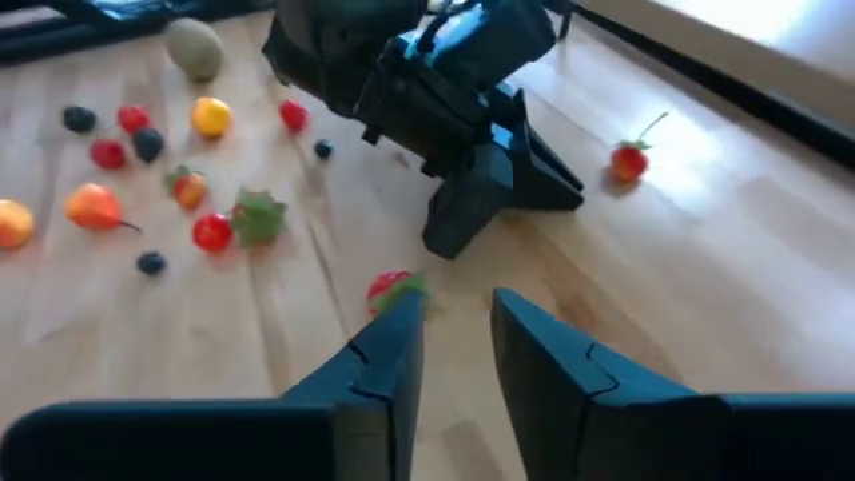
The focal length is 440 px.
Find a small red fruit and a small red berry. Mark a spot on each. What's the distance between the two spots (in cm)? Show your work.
Small red fruit: pixel (211, 229), depth ~ 27.6 cm
Small red berry: pixel (291, 111), depth ~ 36.4 cm
Gap across the image ~ 10.4 cm
Depth gap = 36.4 - 27.6 = 8.8 cm
Distance = sqrt(gap across the image**2 + depth gap**2) = sqrt(10.4**2 + 8.8**2) = 13.6 cm
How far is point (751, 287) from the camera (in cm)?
24.1
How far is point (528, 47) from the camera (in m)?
0.221
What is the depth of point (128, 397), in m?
0.223
